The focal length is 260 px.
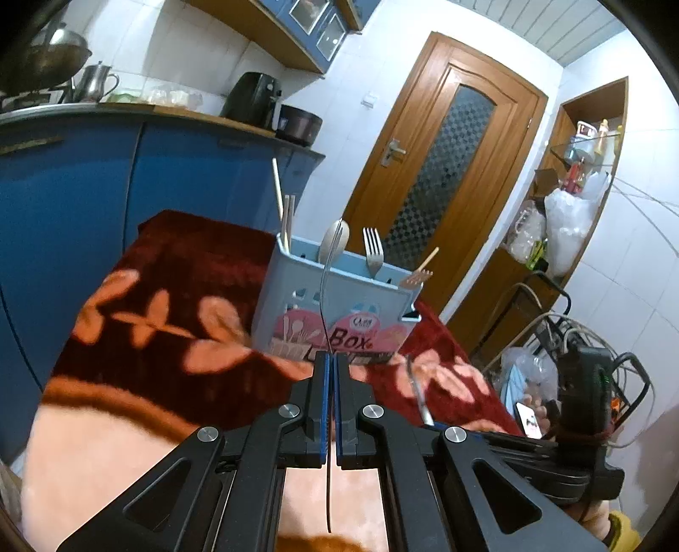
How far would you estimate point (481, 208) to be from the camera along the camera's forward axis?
4.410ft

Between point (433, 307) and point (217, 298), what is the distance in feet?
5.156

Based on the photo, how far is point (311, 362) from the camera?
0.278 m

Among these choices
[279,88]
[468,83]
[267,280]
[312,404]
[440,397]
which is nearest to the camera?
[312,404]

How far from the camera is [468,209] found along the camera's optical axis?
137.1 centimetres

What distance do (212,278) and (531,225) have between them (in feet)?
4.684

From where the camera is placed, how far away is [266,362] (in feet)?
0.815

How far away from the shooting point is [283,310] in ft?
0.799

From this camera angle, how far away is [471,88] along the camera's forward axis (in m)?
1.058

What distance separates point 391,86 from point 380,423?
1723 millimetres

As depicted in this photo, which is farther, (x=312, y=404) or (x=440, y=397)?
(x=440, y=397)

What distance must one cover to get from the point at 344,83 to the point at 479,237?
1.280 meters

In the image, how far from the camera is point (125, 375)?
159 mm

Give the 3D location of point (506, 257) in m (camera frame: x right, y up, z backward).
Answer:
(0.888, 0.170, -1.138)

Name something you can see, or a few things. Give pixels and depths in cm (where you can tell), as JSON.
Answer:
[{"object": "blue utensil box", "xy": [340, 297], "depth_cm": 24.9}, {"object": "fork", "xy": [329, 263]}, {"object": "red blanket", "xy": [170, 263], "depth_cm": 30.8}]

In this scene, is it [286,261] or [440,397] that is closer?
[286,261]

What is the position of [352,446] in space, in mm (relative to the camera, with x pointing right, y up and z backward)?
(5, -46, -68)

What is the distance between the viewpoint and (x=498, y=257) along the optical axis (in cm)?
123.3
